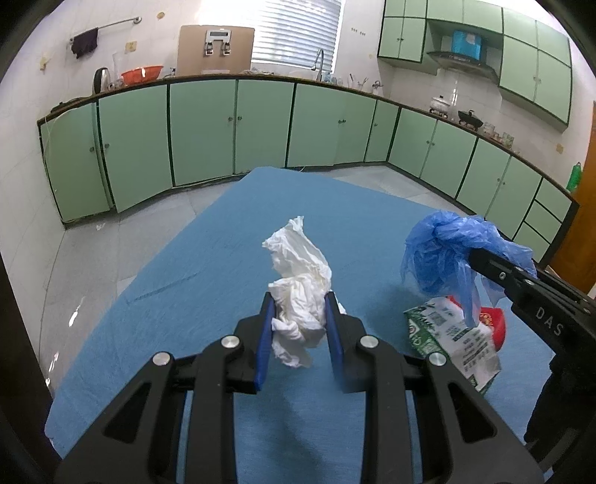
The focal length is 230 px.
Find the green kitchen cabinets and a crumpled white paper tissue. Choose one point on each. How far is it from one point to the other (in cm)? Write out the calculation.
Green kitchen cabinets: pixel (201, 127), depth: about 115.8 cm
Crumpled white paper tissue: pixel (298, 298), depth: about 10.7 cm
Offset in the image plane: about 94.4 cm
Depth offset = 115.8 - 10.7 = 105.1 cm
Distance = sqrt(offset in the image plane^2 + depth offset^2) = sqrt(94.4^2 + 105.1^2) = 141.3 cm
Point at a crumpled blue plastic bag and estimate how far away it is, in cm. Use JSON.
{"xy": [440, 253], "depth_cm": 15.9}
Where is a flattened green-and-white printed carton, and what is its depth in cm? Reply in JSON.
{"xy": [451, 339], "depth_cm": 14.6}
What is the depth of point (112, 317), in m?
0.157
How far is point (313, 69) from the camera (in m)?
1.511
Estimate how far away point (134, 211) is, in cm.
113.9
